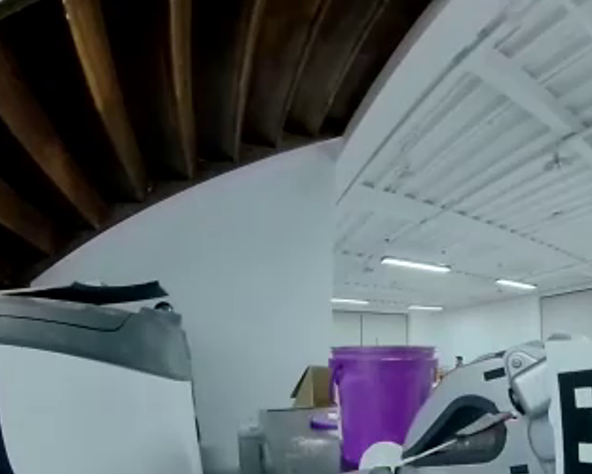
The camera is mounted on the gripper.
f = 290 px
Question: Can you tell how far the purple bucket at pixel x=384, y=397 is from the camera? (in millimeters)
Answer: 309 millimeters

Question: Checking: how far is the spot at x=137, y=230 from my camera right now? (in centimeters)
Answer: 155.9 centimeters

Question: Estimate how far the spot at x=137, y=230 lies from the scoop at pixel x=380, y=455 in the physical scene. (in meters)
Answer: 1.665 meters

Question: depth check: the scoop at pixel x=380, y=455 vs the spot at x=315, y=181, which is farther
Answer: the spot at x=315, y=181

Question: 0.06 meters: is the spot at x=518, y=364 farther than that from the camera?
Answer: yes

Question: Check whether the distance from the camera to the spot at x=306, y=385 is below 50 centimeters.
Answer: no

